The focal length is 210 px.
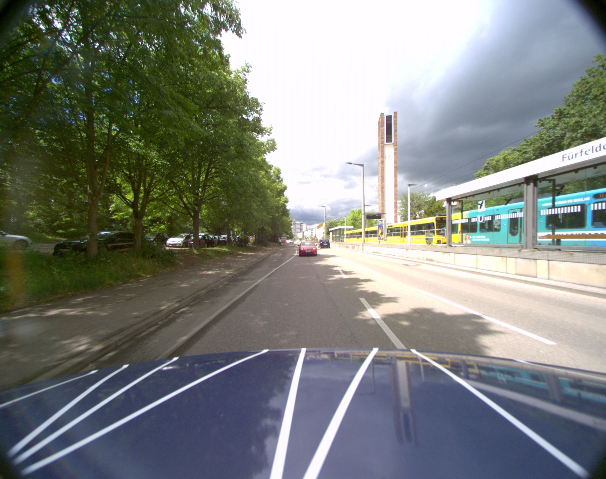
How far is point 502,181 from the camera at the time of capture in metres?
7.42

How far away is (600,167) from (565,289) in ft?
10.6

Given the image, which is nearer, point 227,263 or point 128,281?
point 128,281

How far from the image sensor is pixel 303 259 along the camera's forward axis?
18070mm

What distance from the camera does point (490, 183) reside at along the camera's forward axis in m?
7.85

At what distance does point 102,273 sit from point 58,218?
31.4 m

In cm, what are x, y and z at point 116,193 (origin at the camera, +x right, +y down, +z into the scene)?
(-873, -222, 987)

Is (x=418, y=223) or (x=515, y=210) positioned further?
(x=418, y=223)

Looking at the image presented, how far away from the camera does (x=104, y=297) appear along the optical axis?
19.2 feet

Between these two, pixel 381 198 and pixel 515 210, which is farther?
pixel 381 198

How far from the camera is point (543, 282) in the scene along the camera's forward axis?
6.29 meters

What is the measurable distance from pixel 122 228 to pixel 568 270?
153 ft

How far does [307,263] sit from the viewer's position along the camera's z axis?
14529 mm

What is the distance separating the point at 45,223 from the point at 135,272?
31286 mm

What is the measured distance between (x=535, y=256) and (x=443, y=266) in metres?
3.80

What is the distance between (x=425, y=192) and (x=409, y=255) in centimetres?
2750

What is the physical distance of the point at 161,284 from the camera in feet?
24.9

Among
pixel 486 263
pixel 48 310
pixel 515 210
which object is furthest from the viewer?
pixel 515 210

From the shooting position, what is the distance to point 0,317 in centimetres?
419

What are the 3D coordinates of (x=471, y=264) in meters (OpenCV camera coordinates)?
(6.97, 0.95, 8.87)

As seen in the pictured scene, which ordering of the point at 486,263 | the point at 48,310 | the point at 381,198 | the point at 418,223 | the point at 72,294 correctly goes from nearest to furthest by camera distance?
the point at 48,310
the point at 72,294
the point at 486,263
the point at 418,223
the point at 381,198

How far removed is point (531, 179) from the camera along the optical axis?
6.63 metres

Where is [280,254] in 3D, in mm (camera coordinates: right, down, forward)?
(-2738, 1447, 24362)
